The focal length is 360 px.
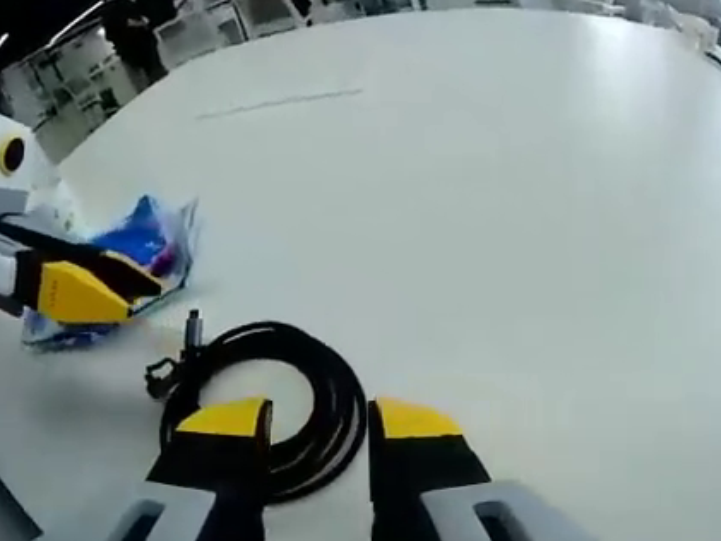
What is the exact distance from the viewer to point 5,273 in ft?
0.37

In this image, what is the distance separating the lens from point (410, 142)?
33.7cm

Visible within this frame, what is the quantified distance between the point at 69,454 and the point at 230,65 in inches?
34.59

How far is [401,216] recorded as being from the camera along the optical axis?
27.0 centimetres

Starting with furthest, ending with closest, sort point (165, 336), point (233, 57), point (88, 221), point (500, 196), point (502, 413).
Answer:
1. point (233, 57)
2. point (88, 221)
3. point (500, 196)
4. point (165, 336)
5. point (502, 413)

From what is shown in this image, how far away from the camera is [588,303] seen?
0.625ft

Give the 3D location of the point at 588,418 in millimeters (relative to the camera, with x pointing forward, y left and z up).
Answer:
(148, -119, -78)

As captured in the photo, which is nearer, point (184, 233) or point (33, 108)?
point (184, 233)

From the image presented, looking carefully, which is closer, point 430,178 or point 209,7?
point 430,178

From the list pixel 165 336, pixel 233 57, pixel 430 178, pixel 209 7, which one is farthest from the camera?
pixel 209 7

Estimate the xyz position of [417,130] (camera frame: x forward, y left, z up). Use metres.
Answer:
(0.350, -0.061, 0.142)

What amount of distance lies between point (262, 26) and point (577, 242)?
2.84 m

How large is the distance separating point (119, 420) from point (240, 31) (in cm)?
379.4

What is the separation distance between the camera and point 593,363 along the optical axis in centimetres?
16.7

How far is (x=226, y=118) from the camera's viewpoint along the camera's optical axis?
48.6 cm

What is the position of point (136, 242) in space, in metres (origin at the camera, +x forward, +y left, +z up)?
(0.273, 0.195, 0.022)

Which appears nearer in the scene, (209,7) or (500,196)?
(500,196)

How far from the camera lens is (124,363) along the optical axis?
21.9 cm

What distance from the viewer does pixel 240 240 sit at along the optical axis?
0.29 meters

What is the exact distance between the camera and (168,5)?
213.4 cm

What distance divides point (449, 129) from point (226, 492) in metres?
0.36

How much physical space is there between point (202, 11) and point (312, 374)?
3261 mm

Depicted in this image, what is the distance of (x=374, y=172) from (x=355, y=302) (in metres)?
0.14
